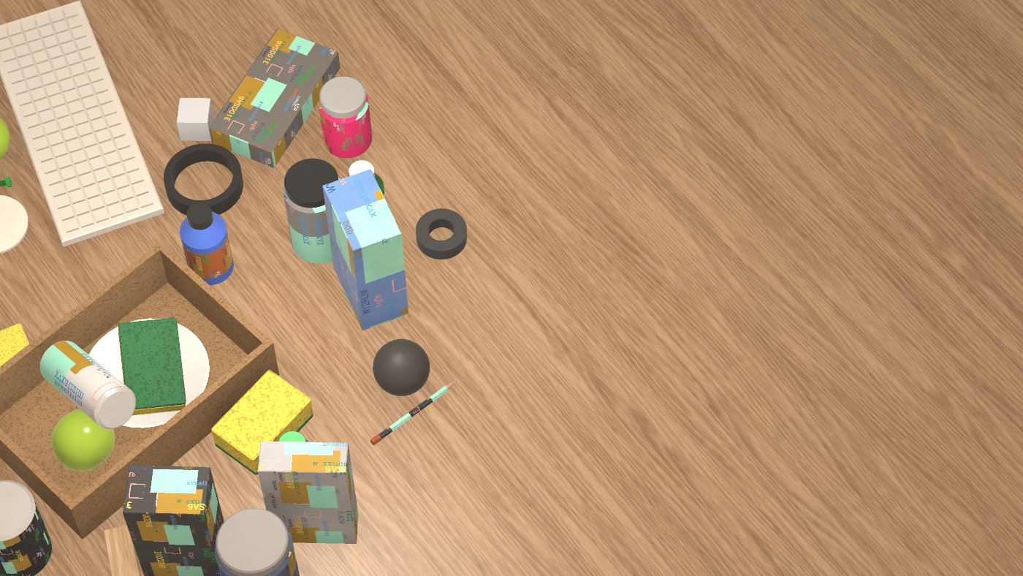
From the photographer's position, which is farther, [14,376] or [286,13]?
[286,13]

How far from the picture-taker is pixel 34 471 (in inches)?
97.54

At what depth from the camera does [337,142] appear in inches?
108.74

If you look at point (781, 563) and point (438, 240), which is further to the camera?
point (438, 240)

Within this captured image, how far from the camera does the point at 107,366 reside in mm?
2616

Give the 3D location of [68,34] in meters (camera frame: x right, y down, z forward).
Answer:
(-0.574, -0.328, 2.881)

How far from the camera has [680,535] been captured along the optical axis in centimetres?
251.4

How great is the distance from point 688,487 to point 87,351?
0.729 meters

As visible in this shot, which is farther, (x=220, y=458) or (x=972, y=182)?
(x=972, y=182)

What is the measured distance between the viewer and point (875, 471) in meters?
2.556

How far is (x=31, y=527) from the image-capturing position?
241.5cm

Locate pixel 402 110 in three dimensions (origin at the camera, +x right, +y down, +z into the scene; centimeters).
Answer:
(-13.9, -22.7, 283.5)

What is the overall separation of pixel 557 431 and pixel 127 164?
648 millimetres

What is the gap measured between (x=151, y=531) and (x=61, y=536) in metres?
0.177

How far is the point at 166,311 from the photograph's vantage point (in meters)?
2.672

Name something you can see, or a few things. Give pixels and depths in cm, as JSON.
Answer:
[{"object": "jar", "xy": [255, 545], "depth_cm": 237.2}]

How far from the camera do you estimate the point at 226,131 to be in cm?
277.5

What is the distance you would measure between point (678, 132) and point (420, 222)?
0.355 metres
